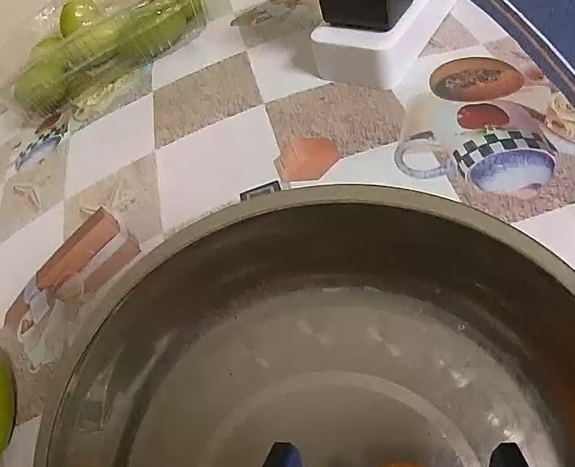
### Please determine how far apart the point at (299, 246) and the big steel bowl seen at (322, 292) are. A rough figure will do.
2 centimeters

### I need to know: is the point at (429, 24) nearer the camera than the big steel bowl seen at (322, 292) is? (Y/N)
N

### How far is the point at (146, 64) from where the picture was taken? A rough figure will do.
30 centimeters

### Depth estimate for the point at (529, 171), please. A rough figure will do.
18 centimeters

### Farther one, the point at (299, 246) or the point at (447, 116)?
the point at (447, 116)

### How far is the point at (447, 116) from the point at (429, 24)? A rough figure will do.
7 centimeters

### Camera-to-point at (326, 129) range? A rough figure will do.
22 centimeters

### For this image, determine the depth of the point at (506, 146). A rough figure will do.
19 centimeters

